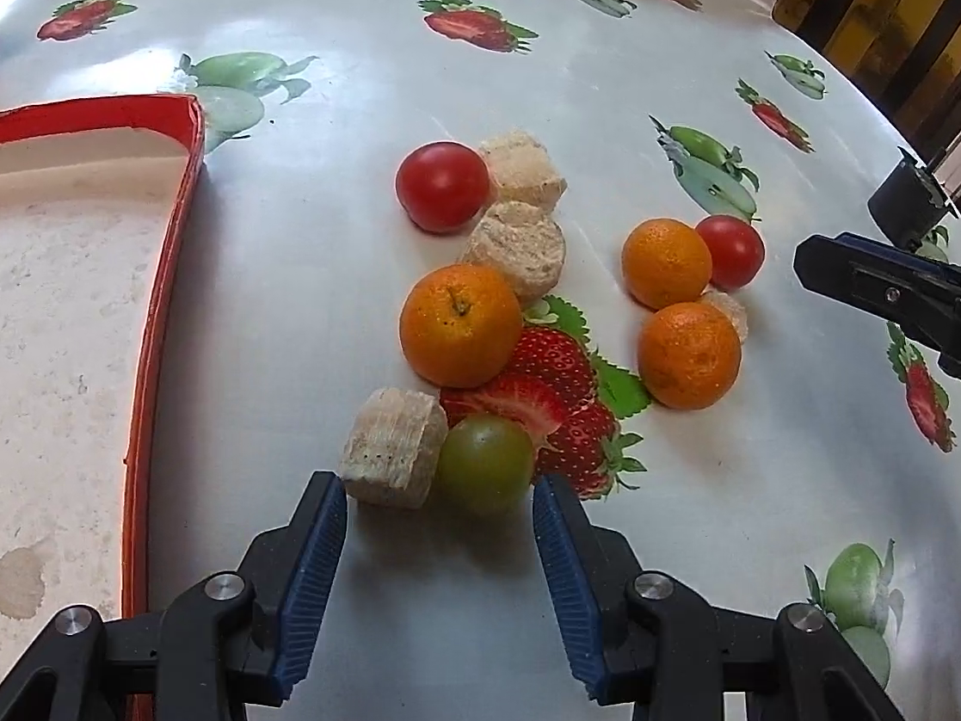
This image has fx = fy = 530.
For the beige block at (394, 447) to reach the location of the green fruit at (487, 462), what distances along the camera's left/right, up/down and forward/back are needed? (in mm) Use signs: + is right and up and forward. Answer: (23, -5, 5)
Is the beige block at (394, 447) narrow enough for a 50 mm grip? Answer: Yes.
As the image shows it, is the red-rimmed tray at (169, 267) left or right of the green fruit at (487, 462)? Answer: left
